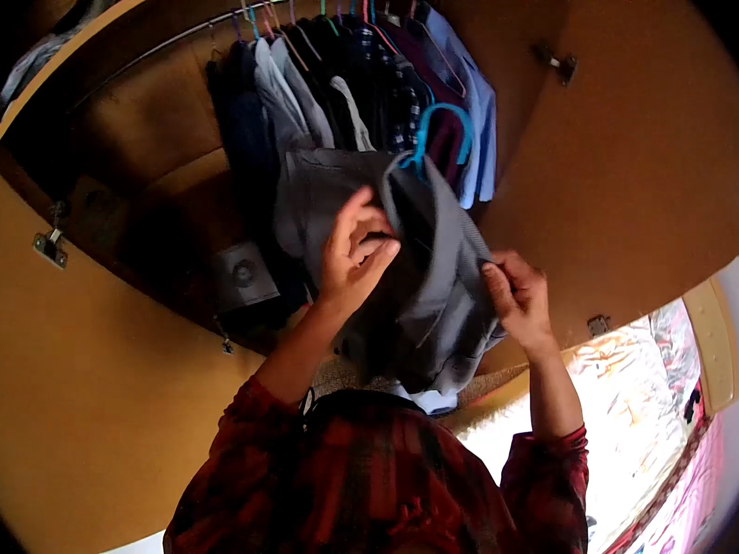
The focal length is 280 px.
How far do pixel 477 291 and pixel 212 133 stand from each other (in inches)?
33.17

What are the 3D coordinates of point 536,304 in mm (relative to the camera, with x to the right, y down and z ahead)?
(165, 27, 244)

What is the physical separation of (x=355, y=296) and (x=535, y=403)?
0.883 feet

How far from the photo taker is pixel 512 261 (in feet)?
0.826

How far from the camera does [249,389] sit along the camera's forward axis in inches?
12.17

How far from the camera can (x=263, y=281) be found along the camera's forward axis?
3.676 ft

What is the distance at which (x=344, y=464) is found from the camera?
0.233 meters

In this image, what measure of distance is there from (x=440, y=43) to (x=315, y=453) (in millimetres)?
674

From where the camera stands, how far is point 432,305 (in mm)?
300

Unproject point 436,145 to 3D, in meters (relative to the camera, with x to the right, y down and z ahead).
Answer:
(0.128, -0.249, 0.485)

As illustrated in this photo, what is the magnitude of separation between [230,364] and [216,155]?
63.8cm

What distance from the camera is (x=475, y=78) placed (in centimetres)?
40.1

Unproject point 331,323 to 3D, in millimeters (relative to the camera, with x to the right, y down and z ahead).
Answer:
(-42, 52, 313)

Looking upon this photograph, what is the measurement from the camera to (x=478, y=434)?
2.550 feet

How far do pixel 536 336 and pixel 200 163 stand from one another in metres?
0.998

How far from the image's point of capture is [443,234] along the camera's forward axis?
24.4cm

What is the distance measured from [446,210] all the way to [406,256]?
0.111 metres

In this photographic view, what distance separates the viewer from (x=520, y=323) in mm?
251
